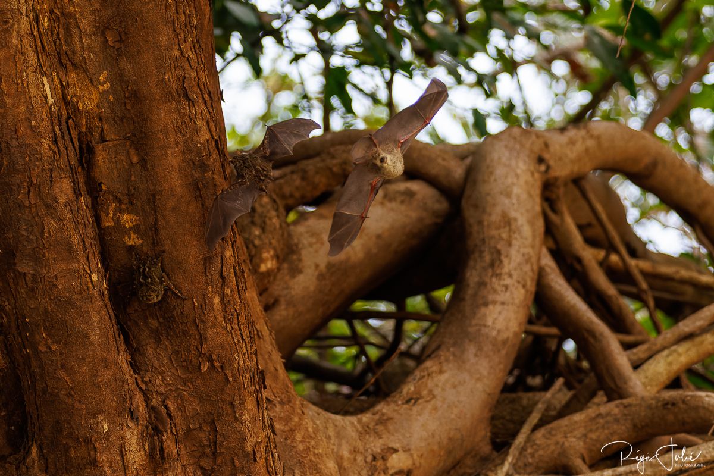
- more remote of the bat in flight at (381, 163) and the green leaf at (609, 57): The green leaf.
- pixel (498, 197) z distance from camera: 51.2 inches.
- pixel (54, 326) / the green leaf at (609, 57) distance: 34.1 inches.
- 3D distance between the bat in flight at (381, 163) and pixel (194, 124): 6.5 inches.
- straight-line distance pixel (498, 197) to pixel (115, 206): 22.2 inches.
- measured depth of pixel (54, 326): 33.3 inches.
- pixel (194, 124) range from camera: 35.1 inches.
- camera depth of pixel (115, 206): 35.0 inches.
